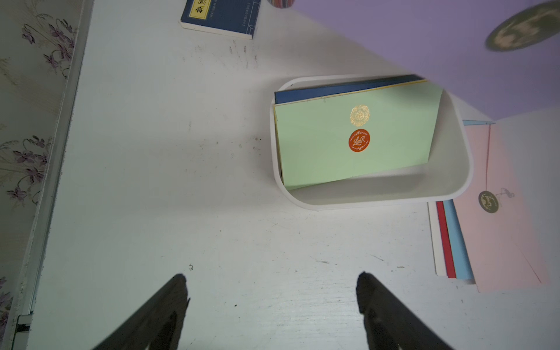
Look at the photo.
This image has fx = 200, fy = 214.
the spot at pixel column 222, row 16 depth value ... 35 centimetres
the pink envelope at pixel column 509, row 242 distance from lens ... 28 centimetres
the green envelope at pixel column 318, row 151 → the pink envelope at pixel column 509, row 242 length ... 30 centimetres
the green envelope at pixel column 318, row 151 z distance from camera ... 25 centimetres
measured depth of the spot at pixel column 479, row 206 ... 29 centimetres
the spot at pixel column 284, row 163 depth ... 26 centimetres
